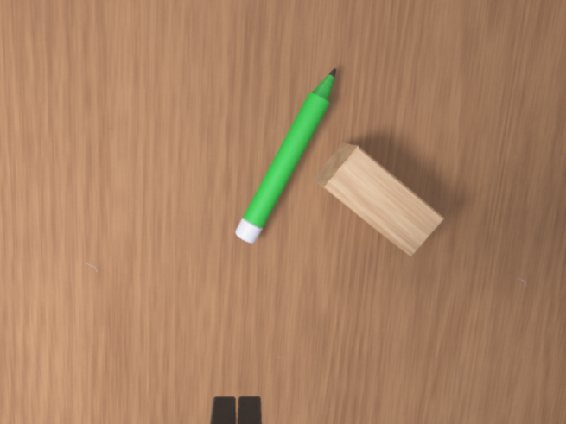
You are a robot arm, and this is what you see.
three-part TCP move to the block at column 378, row 198 (meters):
right by 0.080; up by 0.059; forward by 0.104
fingertip-to-marker at column 286, row 160 displacement (meters):
right by 0.027; up by 0.080; forward by 0.123
point column 40, row 309 left/right from fingers (meters):
left by 0.137
point column 267, row 131 left or right of hand:
right
end effector to point column 40, row 309 axial (meters):
0.133
